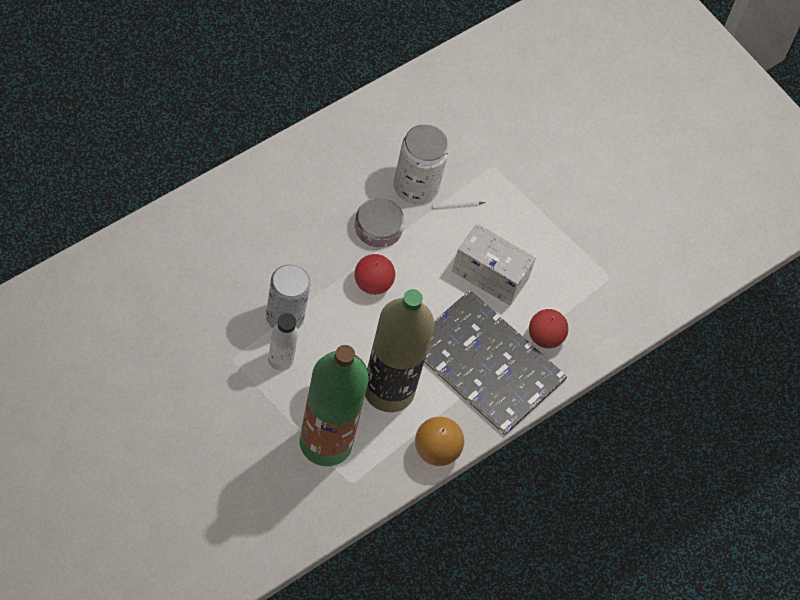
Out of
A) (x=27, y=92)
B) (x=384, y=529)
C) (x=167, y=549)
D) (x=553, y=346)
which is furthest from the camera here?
(x=27, y=92)

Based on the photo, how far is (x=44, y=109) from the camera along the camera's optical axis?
4.761 metres

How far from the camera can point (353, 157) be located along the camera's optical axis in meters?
3.863

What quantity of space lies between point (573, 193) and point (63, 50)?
147.4cm

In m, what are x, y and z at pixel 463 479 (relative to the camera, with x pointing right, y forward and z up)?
(0.130, 4.447, -0.366)

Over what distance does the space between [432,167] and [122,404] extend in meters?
0.665

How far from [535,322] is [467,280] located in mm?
157

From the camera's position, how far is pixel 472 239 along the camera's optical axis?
3718 mm

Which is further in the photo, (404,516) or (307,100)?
(307,100)

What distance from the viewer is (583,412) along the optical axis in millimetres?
4558

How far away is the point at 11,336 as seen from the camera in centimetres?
360.5

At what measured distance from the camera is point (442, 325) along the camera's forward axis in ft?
12.143

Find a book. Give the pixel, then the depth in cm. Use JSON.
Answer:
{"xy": [490, 362], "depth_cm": 367.7}

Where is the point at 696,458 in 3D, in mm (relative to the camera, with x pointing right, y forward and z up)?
(617, 4537, -330)

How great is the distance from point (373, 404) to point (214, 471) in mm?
290

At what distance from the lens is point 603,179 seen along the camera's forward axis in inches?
153.79

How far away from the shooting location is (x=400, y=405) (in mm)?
3607

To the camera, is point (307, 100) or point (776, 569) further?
point (307, 100)
